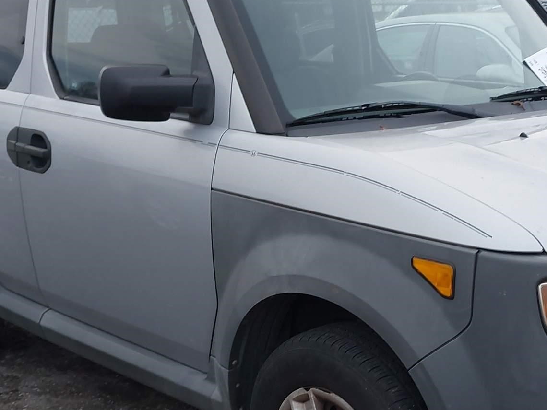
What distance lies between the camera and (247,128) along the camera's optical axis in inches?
125

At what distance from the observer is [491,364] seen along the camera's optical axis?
238 centimetres

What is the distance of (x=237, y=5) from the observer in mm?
3315

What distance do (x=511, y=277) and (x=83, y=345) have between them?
2.19 m

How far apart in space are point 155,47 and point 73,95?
0.57 meters

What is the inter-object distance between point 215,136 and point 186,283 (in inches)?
20.7

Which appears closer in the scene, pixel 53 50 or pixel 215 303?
pixel 215 303

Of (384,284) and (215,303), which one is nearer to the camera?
(384,284)

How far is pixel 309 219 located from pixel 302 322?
0.49 m

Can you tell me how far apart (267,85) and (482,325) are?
3.90 feet

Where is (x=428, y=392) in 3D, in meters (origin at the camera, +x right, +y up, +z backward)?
(0.41, -0.49, -2.52)

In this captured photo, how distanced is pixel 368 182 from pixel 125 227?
1.22 meters

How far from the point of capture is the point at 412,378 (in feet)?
8.39

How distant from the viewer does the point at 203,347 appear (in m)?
3.38

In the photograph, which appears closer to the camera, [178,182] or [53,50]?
[178,182]

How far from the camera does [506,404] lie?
237cm

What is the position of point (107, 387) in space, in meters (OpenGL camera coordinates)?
(-0.83, -0.92, -4.92)

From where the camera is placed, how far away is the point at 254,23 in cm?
329

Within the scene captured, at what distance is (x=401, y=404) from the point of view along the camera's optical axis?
2607 millimetres

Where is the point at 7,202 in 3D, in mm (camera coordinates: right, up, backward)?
(-1147, 7, -4340)

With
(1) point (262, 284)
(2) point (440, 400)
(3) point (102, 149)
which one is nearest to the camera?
(2) point (440, 400)

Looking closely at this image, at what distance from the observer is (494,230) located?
2.40m

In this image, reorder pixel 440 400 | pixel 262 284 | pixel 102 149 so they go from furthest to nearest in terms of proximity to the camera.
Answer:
pixel 102 149, pixel 262 284, pixel 440 400
